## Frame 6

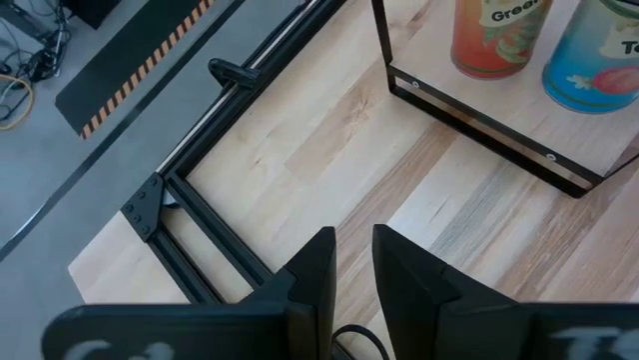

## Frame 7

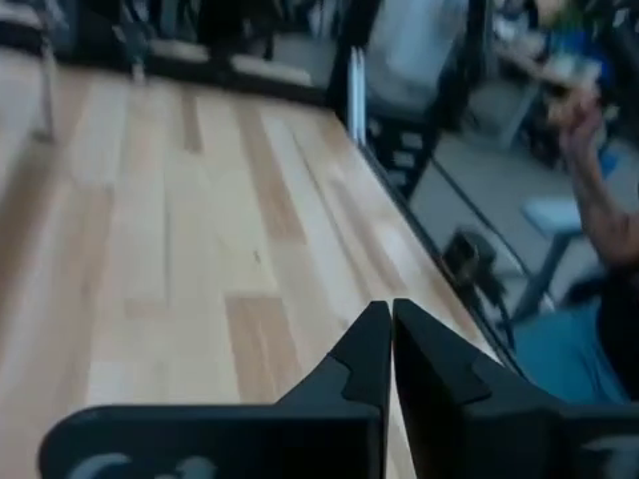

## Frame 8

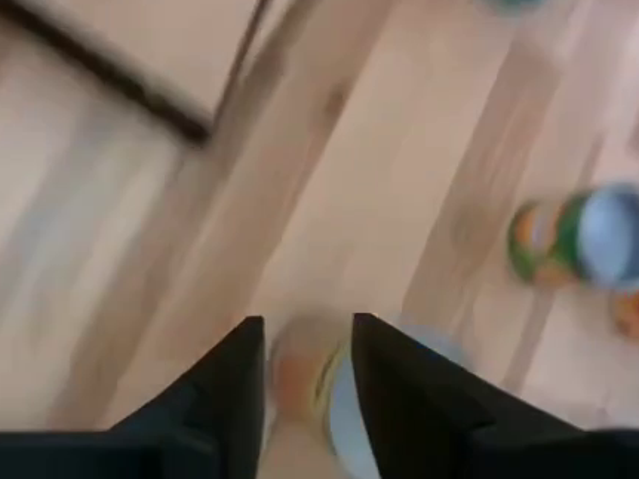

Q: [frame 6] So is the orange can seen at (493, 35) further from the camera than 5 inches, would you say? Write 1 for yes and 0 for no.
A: 1
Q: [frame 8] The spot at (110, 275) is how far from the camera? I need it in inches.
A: I'd estimate 9.7 inches.
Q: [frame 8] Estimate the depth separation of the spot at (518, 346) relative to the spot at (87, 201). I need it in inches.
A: Roughly 3.7 inches farther from the camera.
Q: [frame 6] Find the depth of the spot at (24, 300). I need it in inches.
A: That's 58.4 inches.
